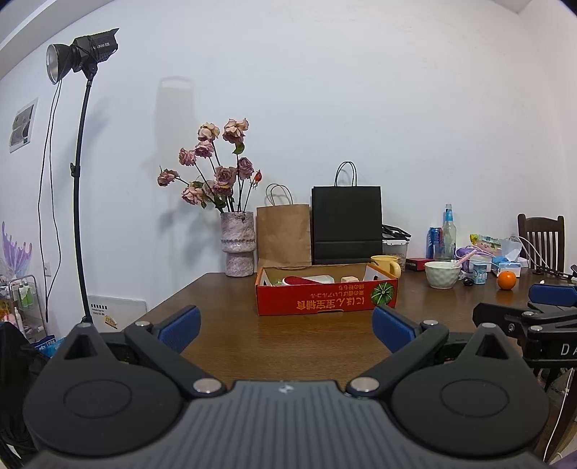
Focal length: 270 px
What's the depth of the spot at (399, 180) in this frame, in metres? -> 1.044
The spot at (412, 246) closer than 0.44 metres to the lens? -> No.
